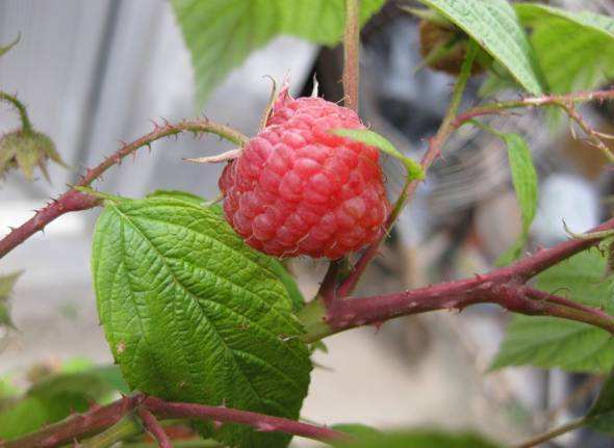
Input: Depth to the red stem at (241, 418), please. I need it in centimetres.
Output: 12.9
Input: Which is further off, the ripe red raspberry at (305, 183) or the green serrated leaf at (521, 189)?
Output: green serrated leaf
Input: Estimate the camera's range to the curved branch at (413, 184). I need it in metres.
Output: 0.141
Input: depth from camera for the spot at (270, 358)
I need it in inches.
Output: 5.4
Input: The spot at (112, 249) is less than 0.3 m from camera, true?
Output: yes
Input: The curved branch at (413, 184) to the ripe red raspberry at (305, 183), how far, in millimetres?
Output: 16
